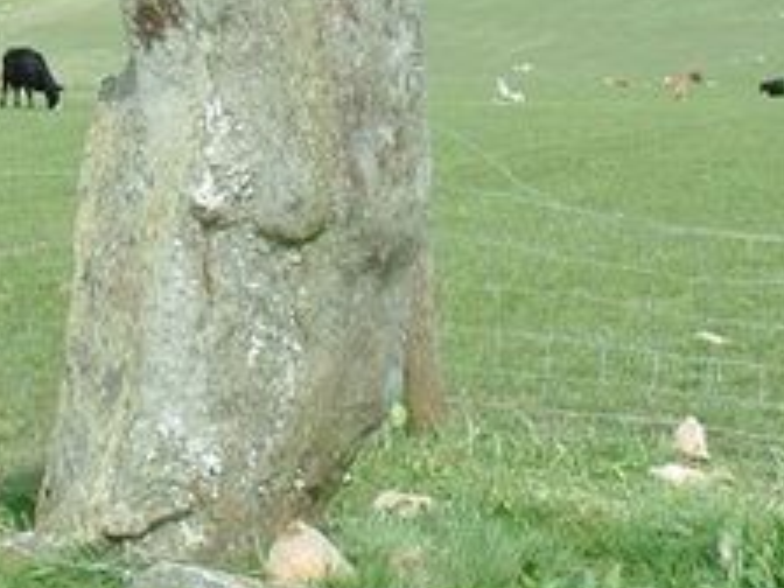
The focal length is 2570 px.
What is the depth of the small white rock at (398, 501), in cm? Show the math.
Edge pixels: (373, 500), (433, 507)
True size ≈ 24.2 cm
Apparent size = √((433 - 373)² + (507 - 500)²) = 60 px
Depth = focal length × true size / apparent size = 2570 × 24.2 / 60 = 1036.6 cm
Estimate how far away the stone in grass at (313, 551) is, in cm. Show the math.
Edge pixels: (264, 566), (352, 566)
True size ≈ 32.4 cm
Apparent size = 352 - 264 = 88 px
Depth = focal length × true size / apparent size = 2570 × 32.4 / 88 = 946.2 cm
